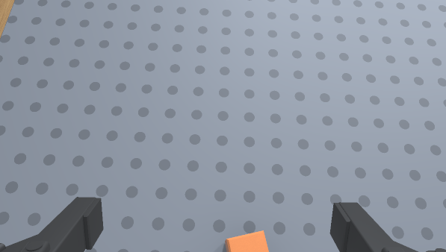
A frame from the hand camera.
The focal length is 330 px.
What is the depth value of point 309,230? Roughly 0.257 m
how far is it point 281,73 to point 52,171 Roughly 0.216 m
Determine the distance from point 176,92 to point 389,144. Roughly 0.195 m
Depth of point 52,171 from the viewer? Roughly 0.266 m
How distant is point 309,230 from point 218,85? Roughly 0.146 m
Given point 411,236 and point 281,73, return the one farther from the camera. Point 281,73
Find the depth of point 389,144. Roughly 0.288 m
